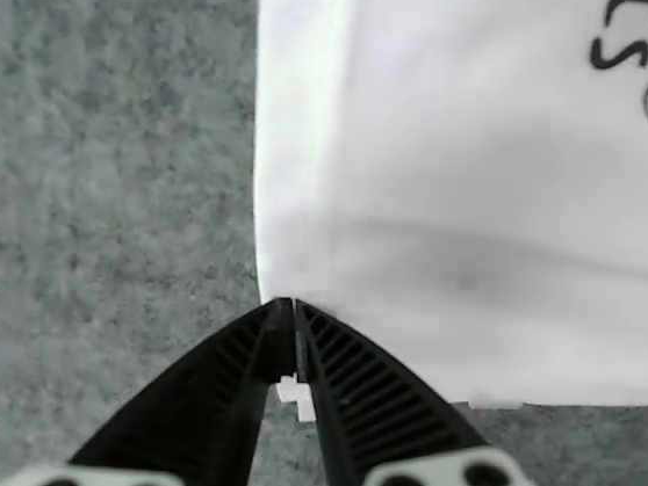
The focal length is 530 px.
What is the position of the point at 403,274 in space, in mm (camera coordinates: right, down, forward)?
(19, 8, 129)

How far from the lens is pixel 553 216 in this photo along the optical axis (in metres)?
0.12

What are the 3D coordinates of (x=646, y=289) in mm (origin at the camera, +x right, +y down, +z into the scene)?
(79, 11, 131)

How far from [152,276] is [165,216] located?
1.8 centimetres

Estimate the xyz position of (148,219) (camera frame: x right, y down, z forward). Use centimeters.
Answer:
(-4.1, -0.5, 12.2)

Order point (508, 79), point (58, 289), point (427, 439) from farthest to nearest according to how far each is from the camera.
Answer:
point (58, 289) > point (508, 79) > point (427, 439)

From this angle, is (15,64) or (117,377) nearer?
(15,64)

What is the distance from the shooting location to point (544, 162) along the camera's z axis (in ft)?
0.38

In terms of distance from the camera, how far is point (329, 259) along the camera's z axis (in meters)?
0.13

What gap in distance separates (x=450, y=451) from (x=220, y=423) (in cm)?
3.8

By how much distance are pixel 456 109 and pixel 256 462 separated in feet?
0.39

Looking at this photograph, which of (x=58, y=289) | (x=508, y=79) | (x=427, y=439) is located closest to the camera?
(x=427, y=439)

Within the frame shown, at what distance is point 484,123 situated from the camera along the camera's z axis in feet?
0.36

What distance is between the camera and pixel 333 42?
104mm

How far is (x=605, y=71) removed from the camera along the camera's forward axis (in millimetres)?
108

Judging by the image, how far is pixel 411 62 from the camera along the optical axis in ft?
0.34

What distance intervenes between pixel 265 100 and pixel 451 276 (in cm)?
6.1

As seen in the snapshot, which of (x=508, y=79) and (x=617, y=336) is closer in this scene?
(x=508, y=79)

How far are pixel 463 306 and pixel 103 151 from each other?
9.2 cm

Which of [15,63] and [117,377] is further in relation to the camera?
[117,377]

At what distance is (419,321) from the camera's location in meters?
0.14

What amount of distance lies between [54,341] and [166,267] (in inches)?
1.56

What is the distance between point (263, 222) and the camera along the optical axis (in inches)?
4.82
